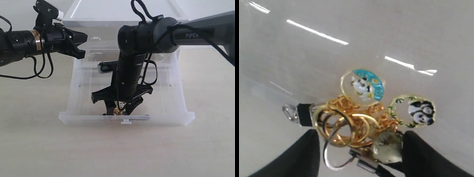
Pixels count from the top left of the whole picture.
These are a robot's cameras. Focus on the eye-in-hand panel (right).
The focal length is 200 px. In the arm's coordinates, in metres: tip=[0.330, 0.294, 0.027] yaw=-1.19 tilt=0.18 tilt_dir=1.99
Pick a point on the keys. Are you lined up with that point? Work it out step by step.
Keys: at (357, 120)
Spot straight below the gripper: (363, 144)
Gap right in the image ≈ -0.005 m
Gap up in the image ≈ 0.012 m
Image right, in the arm's axes = (cos(yaw), sin(yaw)) = (cos(-1.19), sin(-1.19)) = (0.372, -0.928)
Image up, in the arm's axes = (-sin(yaw), cos(yaw)) = (0.928, 0.372)
Move = gap right × image right + gap up × image up = -0.005 × (0.372, -0.928) + 0.012 × (0.928, 0.372) = (0.009, 0.009) m
Target = tip + move = (0.330, 0.294) + (0.009, 0.009) = (0.339, 0.303) m
Distance to move = √(0.009² + 0.009²) = 0.013 m
Lined up (within 0.02 m)? 0.013 < 0.02, so yes
